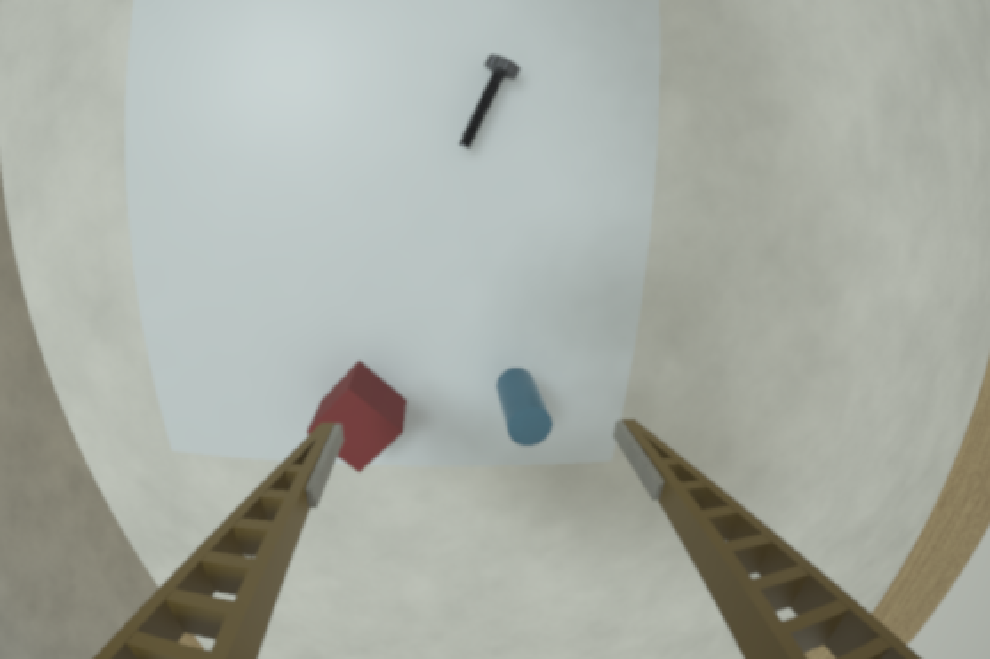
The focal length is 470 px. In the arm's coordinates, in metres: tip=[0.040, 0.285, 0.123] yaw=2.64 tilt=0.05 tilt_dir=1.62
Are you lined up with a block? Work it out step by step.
Block: pixel (363, 414)
Going straight down, the gripper lands at: (466, 349)
Error right in the image ≈ -0.045 m
Error up in the image ≈ -0.017 m
Image right, in the arm's axes = (cos(yaw), sin(yaw)) = (cos(2.64), sin(2.64)) = (-0.877, 0.481)
Image up, in the arm's axes = (-sin(yaw), cos(yaw)) = (-0.481, -0.877)
Move = error right × image right + error up × image up = -0.045 × (-0.877, 0.481) + (-0.017) × (-0.481, -0.877) = (0.048, -0.007) m
Goal = tip + move = (0.040, 0.285) + (0.048, -0.007) = (0.088, 0.278) m
Length of the move = √(0.048² + (-0.007)²) = 0.049 m
Lined up (within 0.02 m)? 0.049 ≥ 0.02, so no
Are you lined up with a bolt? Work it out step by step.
Bolt: pixel (491, 87)
Going straight down, the gripper lands at: (466, 349)
Error right in the image ≈ 0.009 m
Error up in the image ≈ 0.118 m
Image right, in the arm's axes = (cos(yaw), sin(yaw)) = (cos(2.64), sin(2.64)) = (-0.877, 0.481)
Image up, in the arm's axes = (-sin(yaw), cos(yaw)) = (-0.481, -0.877)
Move = error right × image right + error up × image up = 0.009 × (-0.877, 0.481) + 0.118 × (-0.481, -0.877) = (-0.065, -0.099) m
Goal = tip + move = (0.040, 0.285) + (-0.065, -0.099) = (-0.025, 0.186) m
Length of the move = √((-0.065)² + (-0.099)²) = 0.118 m
Lined up (within 0.02 m)? 0.118 ≥ 0.02, so no
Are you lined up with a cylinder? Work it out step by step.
Cylinder: pixel (523, 407)
Going straight down, the gripper lands at: (466, 349)
Error right in the image ≈ 0.021 m
Error up in the image ≈ -0.010 m
Image right, in the arm's axes = (cos(yaw), sin(yaw)) = (cos(2.64), sin(2.64)) = (-0.877, 0.481)
Image up, in the arm's axes = (-sin(yaw), cos(yaw)) = (-0.481, -0.877)
Move = error right × image right + error up × image up = 0.021 × (-0.877, 0.481) + (-0.010) × (-0.481, -0.877) = (-0.014, 0.019) m
Goal = tip + move = (0.040, 0.285) + (-0.014, 0.019) = (0.026, 0.304) m
Length of the move = √((-0.014)² + 0.019²) = 0.024 m
Lined up (within 0.02 m)? 0.024 ≥ 0.02, so no
